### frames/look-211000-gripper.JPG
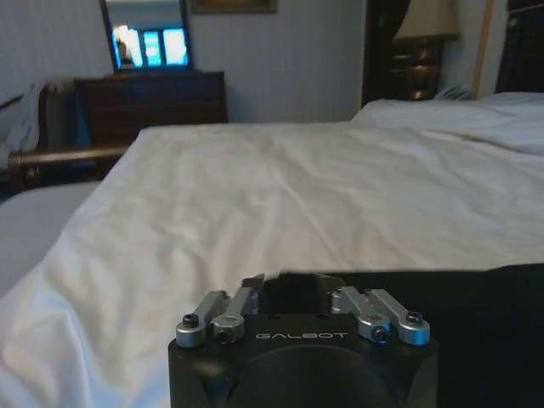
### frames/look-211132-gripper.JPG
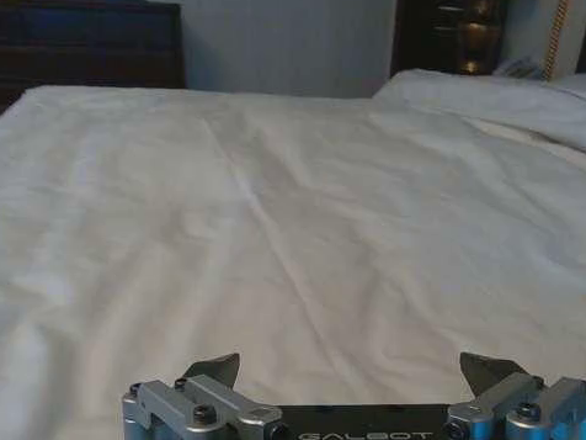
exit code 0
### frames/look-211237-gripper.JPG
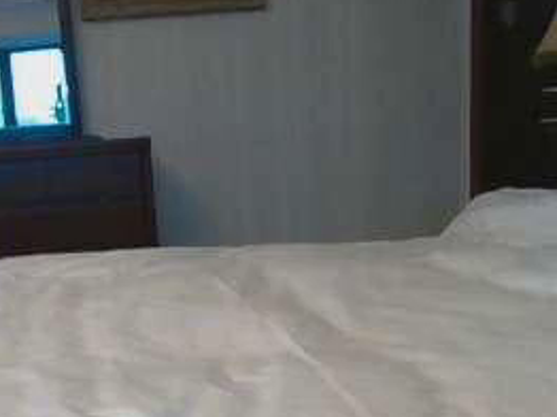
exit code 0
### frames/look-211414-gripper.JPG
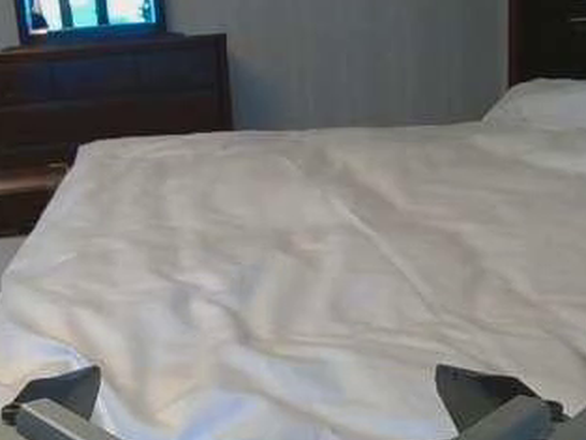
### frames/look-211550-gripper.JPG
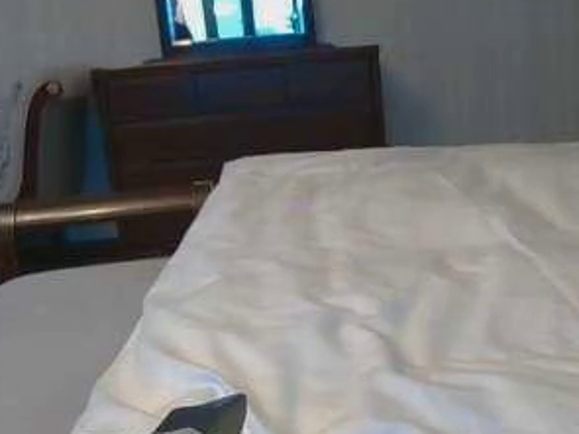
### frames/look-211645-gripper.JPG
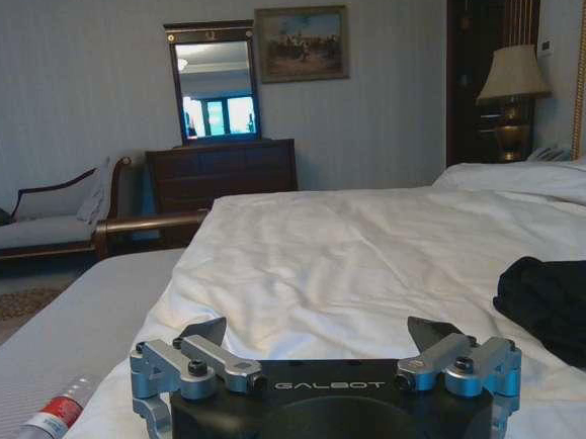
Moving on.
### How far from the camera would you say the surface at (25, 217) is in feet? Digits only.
11.1

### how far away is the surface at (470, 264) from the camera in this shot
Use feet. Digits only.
2.3

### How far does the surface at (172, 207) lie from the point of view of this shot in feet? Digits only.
10.5

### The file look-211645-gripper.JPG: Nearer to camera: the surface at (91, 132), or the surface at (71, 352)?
surface at (71, 352)

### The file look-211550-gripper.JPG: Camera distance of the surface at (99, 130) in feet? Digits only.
11.8

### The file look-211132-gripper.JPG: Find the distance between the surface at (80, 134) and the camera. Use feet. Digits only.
2.9

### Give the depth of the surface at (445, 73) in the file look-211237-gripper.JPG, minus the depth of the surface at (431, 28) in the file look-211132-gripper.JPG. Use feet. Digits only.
2.1

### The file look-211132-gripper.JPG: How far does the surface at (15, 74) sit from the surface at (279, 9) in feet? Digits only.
5.4

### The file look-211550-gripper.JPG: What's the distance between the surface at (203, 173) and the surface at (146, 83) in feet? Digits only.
1.4

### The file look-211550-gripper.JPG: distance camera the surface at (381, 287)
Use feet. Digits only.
2.4

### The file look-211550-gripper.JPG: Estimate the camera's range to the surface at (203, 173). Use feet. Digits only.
10.8

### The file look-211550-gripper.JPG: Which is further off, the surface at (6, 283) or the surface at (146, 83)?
surface at (146, 83)

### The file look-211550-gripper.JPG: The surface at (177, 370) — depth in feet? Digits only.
2.0

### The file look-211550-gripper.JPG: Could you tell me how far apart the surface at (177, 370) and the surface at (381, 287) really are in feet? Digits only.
0.7

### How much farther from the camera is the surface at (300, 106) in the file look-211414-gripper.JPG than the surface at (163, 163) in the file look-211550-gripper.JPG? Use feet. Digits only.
1.9

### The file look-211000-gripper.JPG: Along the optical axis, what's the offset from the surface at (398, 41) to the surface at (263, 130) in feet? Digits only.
-3.4

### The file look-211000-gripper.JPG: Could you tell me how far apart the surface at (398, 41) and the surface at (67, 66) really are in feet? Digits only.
9.0

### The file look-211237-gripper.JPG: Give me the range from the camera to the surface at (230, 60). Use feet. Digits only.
12.5

